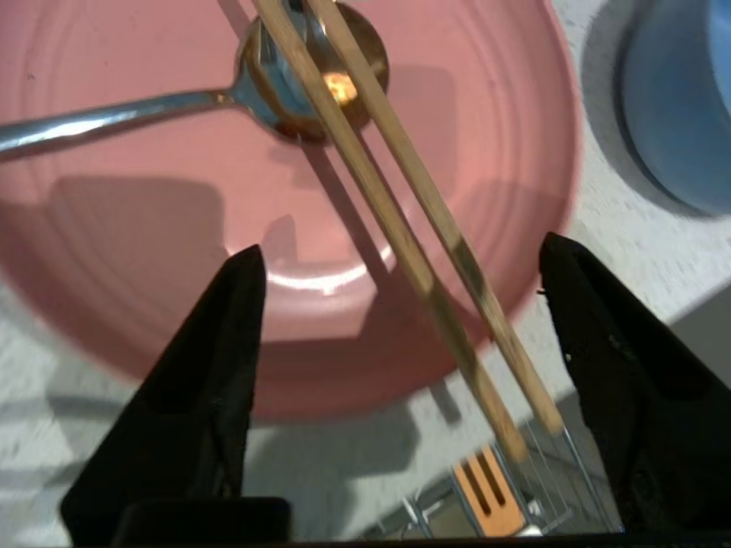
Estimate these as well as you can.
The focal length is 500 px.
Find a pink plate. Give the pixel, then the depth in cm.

x=113, y=191, 16.8 cm

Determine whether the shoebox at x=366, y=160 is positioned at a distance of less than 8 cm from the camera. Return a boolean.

I can't spot any shoebox.

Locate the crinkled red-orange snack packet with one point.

There isn't a crinkled red-orange snack packet in this view.

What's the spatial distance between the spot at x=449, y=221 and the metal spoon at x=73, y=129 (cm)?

About 12.8 cm, straight-line.

